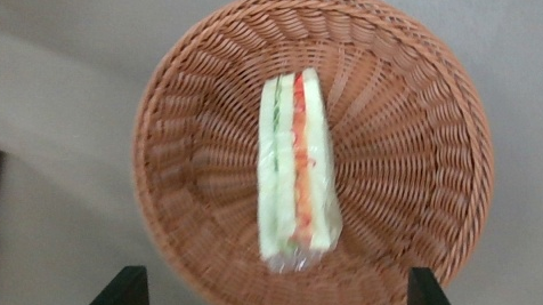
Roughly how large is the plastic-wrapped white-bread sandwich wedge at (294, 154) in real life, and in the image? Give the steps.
Real span ≈ 15.2 cm
Edge pixels: (290, 74), (302, 268)
Span in pixels = sqrt((302 - 290)^2 + (268 - 74)^2) = 194 px
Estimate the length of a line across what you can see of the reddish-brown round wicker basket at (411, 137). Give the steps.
Real span ≈ 28.7 cm
Edge pixels: (134, 162), (492, 162)
Span in pixels = 492 - 134 = 358 px
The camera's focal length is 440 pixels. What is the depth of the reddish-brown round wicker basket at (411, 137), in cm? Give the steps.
Depth = focal length * real span / span in pixels = 440 * 28.7 / 358 = 35.3 cm
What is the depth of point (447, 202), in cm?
37.3
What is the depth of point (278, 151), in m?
0.318
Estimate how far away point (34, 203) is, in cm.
44.8
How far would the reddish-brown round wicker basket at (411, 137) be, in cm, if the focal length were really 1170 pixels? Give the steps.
Depth = focal length * real span / span in pixels = 1170 * 28.7 / 358 = 93.8 cm
